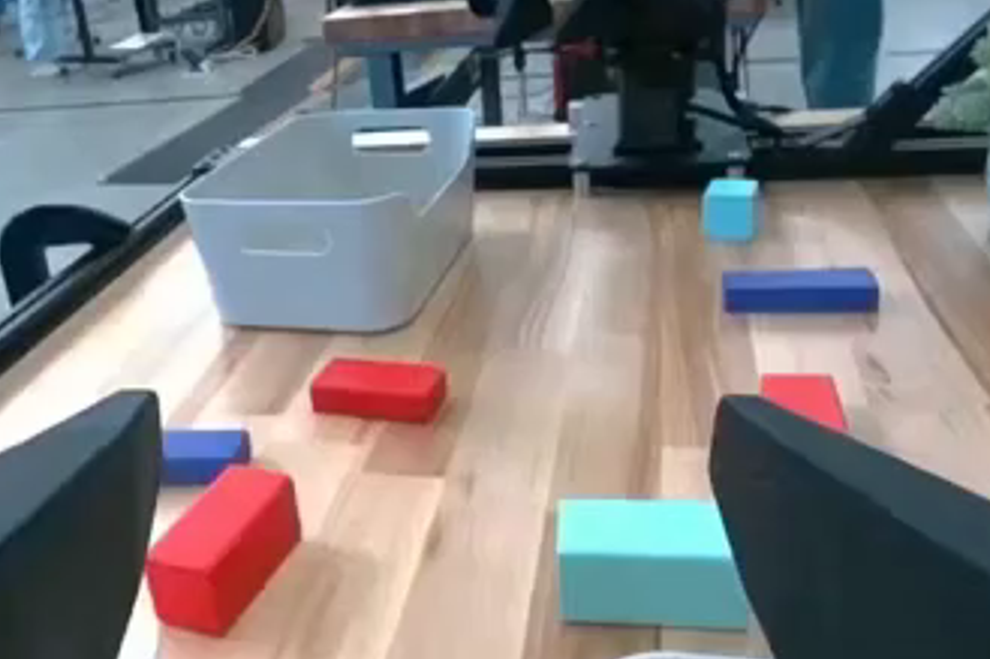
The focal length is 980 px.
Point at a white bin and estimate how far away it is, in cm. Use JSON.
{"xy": [332, 218], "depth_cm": 52.5}
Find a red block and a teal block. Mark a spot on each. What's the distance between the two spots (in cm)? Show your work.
Red block: pixel (218, 555), depth ≈ 34.3 cm
Teal block: pixel (645, 564), depth ≈ 31.7 cm
Gap across the image ≈ 14.3 cm
Depth gap = 34.3 − 31.7 = 2.6 cm
Straight-line distance = √(gap across the image² + depth gap²) = √(14.3² + 2.6²) = 14.5 cm
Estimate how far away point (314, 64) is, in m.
5.081
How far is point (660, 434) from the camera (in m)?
0.429
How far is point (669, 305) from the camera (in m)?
0.543
